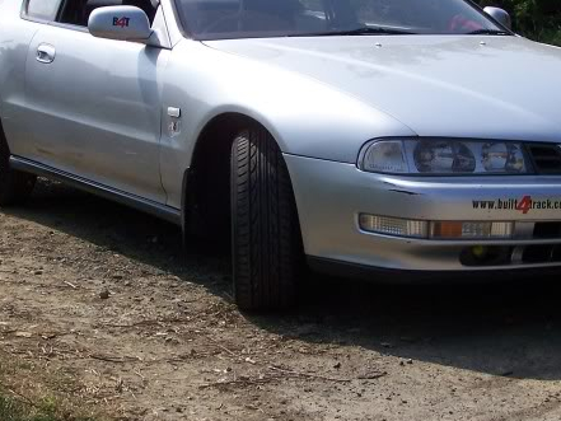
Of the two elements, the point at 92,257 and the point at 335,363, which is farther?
the point at 92,257

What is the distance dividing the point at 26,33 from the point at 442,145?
269 centimetres

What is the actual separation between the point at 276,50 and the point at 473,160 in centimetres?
106

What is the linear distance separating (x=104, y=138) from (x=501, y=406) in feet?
7.61

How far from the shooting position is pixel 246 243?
4.76m

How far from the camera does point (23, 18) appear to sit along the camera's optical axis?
651 cm

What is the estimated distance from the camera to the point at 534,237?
14.5ft

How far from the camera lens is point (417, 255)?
4420mm

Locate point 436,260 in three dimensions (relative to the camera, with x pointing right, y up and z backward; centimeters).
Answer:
(51, -16, -443)

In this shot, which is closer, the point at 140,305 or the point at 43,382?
the point at 43,382

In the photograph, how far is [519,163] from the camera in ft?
14.5

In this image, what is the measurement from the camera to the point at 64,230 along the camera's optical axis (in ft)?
20.5

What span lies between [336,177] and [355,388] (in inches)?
28.3

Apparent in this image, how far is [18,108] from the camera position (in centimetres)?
633

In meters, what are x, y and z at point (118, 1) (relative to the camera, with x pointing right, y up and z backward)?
(-0.72, 0.93, -6.00)

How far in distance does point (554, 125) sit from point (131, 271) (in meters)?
1.92

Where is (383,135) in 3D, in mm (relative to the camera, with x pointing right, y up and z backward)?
(333, 243, -4394)

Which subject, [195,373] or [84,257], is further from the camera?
[84,257]

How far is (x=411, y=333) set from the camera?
4.67m

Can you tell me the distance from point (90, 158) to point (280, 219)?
139 cm

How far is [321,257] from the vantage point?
4.62m
